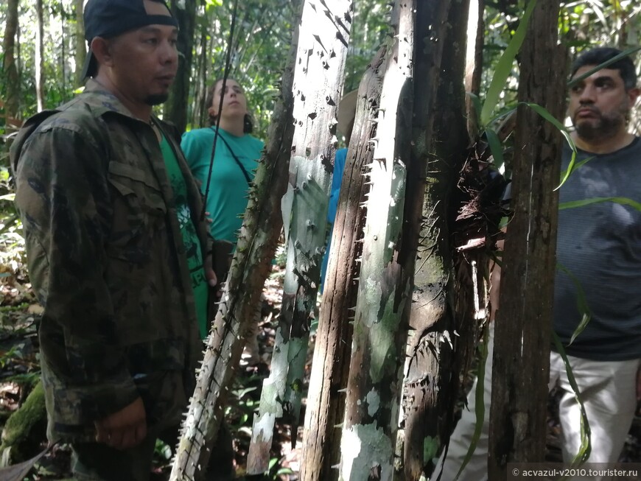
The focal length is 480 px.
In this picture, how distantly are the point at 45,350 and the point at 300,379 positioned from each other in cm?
82

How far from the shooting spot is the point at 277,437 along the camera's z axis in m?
1.04

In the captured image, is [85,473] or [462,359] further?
[85,473]

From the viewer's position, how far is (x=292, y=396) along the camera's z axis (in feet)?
3.16

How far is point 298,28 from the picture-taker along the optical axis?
1.04 metres

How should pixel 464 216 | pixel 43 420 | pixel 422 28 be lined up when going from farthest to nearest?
pixel 43 420
pixel 464 216
pixel 422 28

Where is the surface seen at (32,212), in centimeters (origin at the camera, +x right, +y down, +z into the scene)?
(-76, -7, 128)

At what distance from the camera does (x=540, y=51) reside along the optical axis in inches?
33.2

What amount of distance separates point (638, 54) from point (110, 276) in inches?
176

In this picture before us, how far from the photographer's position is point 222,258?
6.41 ft

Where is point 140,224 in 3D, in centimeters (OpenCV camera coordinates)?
(-54, -5, 145)

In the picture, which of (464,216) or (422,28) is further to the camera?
(464,216)

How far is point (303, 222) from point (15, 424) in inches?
88.3

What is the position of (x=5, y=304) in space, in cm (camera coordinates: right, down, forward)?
(-259, 53, 399)

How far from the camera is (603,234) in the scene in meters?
2.02

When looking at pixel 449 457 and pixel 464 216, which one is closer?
pixel 464 216

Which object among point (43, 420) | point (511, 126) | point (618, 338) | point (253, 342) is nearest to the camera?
point (511, 126)

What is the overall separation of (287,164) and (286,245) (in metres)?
0.21

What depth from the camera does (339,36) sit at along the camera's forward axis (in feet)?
2.97

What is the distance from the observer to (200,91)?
5.79 meters

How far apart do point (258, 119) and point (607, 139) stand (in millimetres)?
6250

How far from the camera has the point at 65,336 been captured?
4.28ft

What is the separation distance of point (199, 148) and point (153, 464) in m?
1.66
